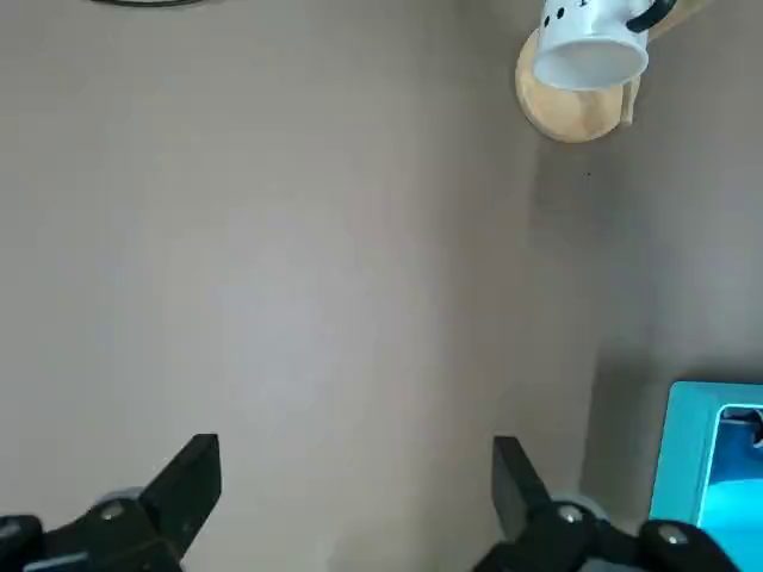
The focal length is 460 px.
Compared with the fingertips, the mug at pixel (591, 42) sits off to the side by 17.2 centimetres right.
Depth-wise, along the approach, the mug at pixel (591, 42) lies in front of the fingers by 24.6 centimetres.
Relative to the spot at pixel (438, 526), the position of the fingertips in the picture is higher.
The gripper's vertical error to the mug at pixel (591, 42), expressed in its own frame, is 22.3 centimetres up.
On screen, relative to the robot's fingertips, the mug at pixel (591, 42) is higher.
